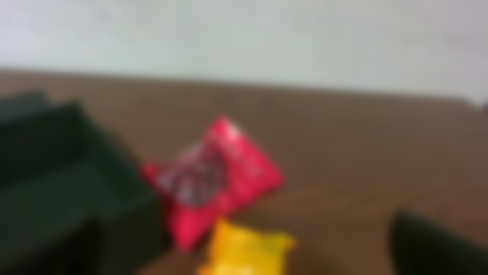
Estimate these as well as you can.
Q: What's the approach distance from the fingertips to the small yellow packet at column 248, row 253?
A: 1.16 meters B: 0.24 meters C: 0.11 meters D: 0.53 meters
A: C: 0.11 meters
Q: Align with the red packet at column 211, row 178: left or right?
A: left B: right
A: A: left
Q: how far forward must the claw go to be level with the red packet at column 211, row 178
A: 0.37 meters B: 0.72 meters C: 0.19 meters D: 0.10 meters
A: C: 0.19 meters
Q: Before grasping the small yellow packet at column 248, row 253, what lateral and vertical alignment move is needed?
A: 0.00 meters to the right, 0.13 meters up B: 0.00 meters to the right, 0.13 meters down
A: B: 0.00 meters to the right, 0.13 meters down
